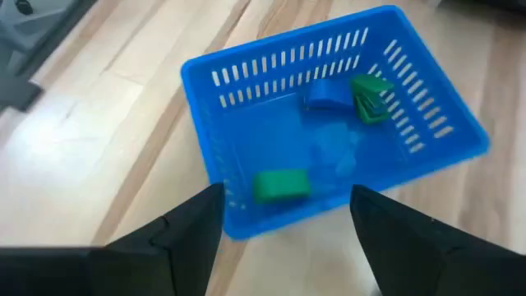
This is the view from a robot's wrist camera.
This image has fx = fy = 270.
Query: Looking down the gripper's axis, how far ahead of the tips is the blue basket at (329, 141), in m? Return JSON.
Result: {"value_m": 0.100}
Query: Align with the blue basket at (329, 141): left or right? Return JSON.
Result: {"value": "right"}
